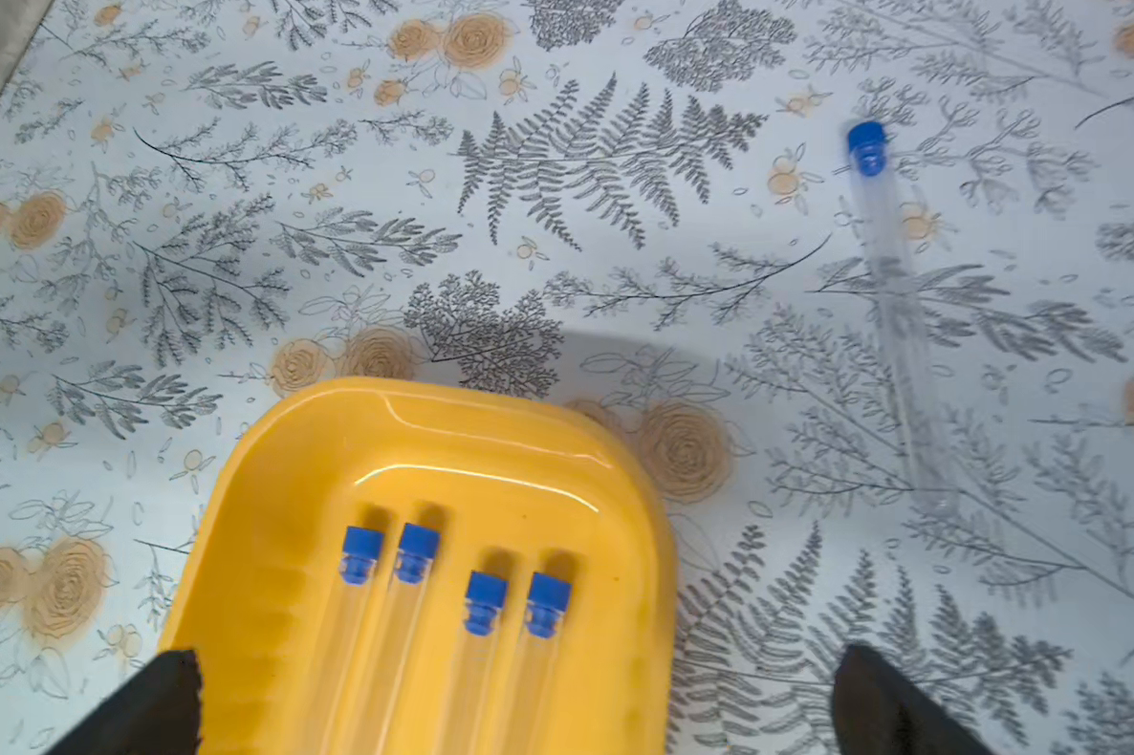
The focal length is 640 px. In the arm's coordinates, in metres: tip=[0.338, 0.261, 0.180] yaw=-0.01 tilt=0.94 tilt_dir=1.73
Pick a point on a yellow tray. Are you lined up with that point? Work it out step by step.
Yellow tray: pixel (532, 490)
Going straight down, the gripper lands at: (606, 667)
Offset right in the picture ≈ -0.027 m
Offset up in the picture ≈ 0.061 m
Picture right, in the arm's axes = (cos(yaw), sin(yaw)) = (cos(-0.01), sin(-0.01)) = (1.000, -0.010)
Picture up, in the arm's axes = (-sin(yaw), cos(yaw)) = (0.010, 1.000)
Move = offset right * picture right + offset up * picture up = -0.027 * (1.000, -0.010) + 0.061 * (0.010, 1.000) = (-0.026, 0.061) m
New position = tip + move = (0.338, 0.261) + (-0.026, 0.061) = (0.312, 0.322) m
Distance to move = sqrt((-0.026)^2 + 0.061^2) = 0.066 m
Lined up (within 0.02 m)? 0.066 >= 0.02, so no
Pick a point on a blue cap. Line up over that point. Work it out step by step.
Blue cap: pixel (863, 136)
Going straight down, the gripper lands at: (606, 667)
Offset right in the picture ≈ 0.127 m
Offset up in the picture ≈ 0.201 m
Picture right, in the arm's axes = (cos(yaw), sin(yaw)) = (cos(-0.01), sin(-0.01)) = (1.000, -0.010)
Picture up, in the arm's axes = (-sin(yaw), cos(yaw)) = (0.010, 1.000)
Move = offset right * picture right + offset up * picture up = 0.127 * (1.000, -0.010) + 0.201 * (0.010, 1.000) = (0.129, 0.200) m
New position = tip + move = (0.338, 0.261) + (0.129, 0.200) = (0.467, 0.461) m
Distance to move = sqrt(0.129^2 + 0.200^2) = 0.238 m
Lined up to begin with (within 0.02 m)? 0.238 >= 0.02, so no
